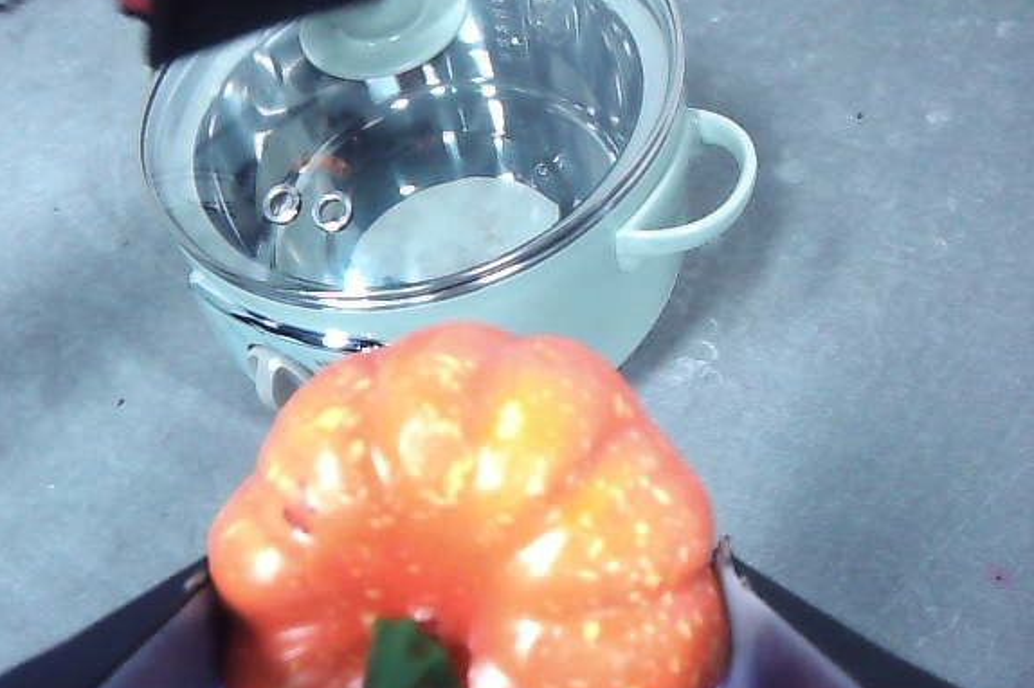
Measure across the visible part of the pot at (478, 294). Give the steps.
Actual span: about 25.0 cm
Edge pixels: (169, 216), (751, 144)
Apparent span = sqrt((751 - 169)^2 + (216 - 144)^2) = 586 px
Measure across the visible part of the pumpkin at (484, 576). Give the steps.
Actual span: about 6.5 cm
Edge pixels: (213, 576), (714, 576)
Apparent span = 714 - 213 = 501 px
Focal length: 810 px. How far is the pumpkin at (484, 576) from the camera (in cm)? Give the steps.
Distance from the camera = focal length * actual span / apparent span = 810 * 6.5 / 501 = 10.5 cm
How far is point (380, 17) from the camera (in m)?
0.321
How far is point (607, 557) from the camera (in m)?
0.097
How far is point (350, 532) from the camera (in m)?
0.100
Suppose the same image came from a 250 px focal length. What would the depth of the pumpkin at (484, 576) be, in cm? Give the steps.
Distance from the camera = focal length * actual span / apparent span = 250 * 6.5 / 501 = 3.2 cm
